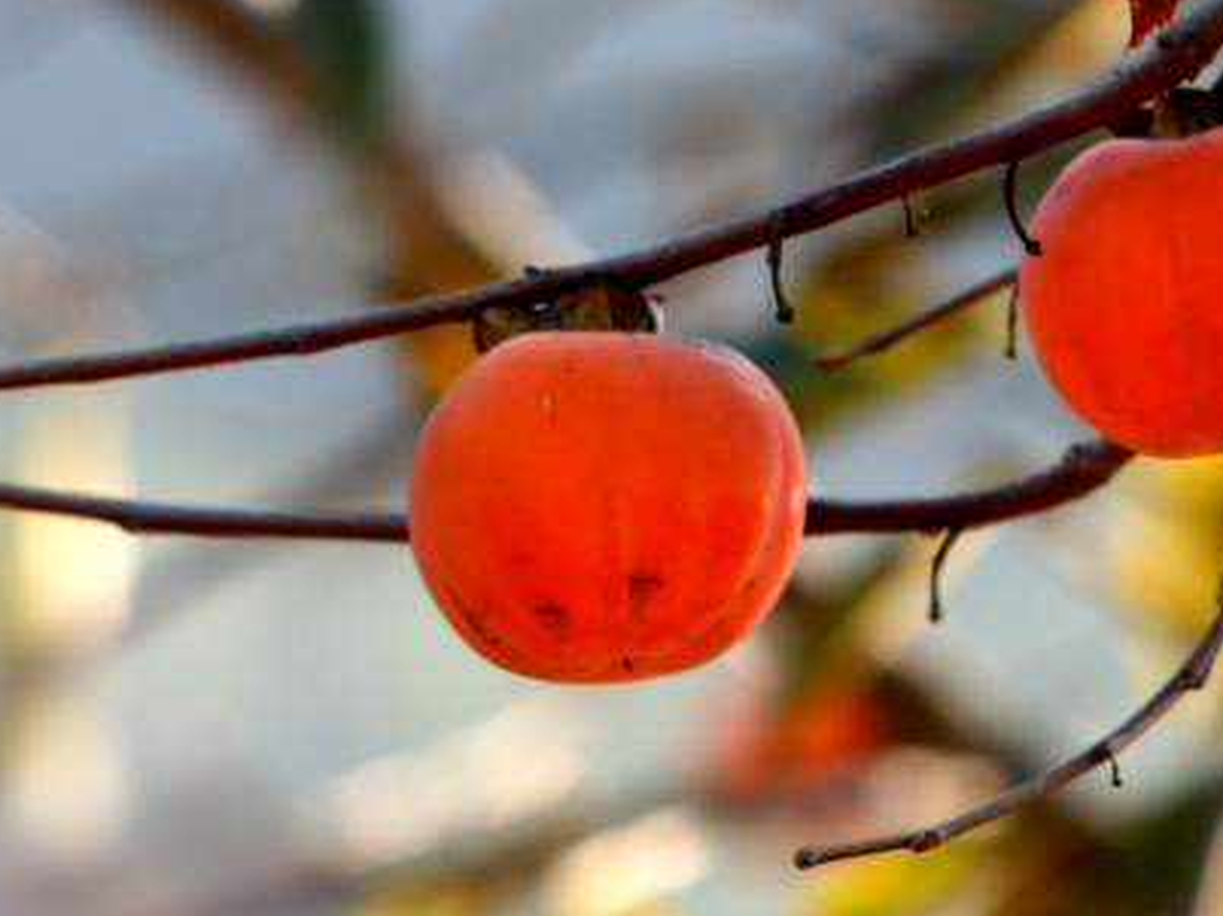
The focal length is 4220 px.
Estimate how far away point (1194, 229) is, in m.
0.677
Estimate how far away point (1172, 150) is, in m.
0.690
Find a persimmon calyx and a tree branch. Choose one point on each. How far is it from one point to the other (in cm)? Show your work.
Persimmon calyx: at (570, 311), depth ≈ 69.3 cm
Tree branch: at (299, 524), depth ≈ 69.4 cm
Gap across the image ≈ 5.7 cm
Depth gap = 69.4 − 69.3 = 0.1 cm
Distance = √(gap across the image² + depth gap²) = √(5.7² + 0.1²) = 5.7 cm
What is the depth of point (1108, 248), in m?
0.684
